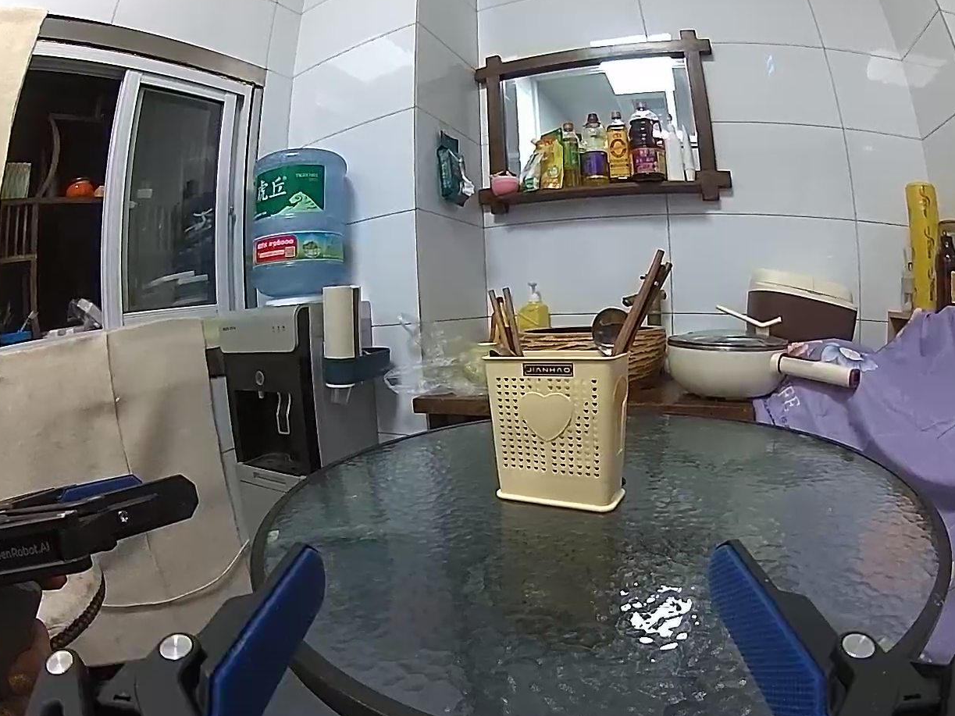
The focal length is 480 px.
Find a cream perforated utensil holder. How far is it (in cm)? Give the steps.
Pixel: (556, 436)
Edges: (556, 350), (556, 506)
Span in the image = 506 - 350 = 156 px
True span ≈ 16.2 cm
Distance = focal length × true span / span in the image = 480 × 16.2 / 156 = 49.8 cm
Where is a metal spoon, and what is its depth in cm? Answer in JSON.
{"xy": [607, 331], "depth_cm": 48.8}
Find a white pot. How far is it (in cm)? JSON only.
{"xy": [726, 362], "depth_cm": 90.8}
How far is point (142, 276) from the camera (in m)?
0.94
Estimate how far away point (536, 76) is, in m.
1.34
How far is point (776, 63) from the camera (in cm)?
104.3
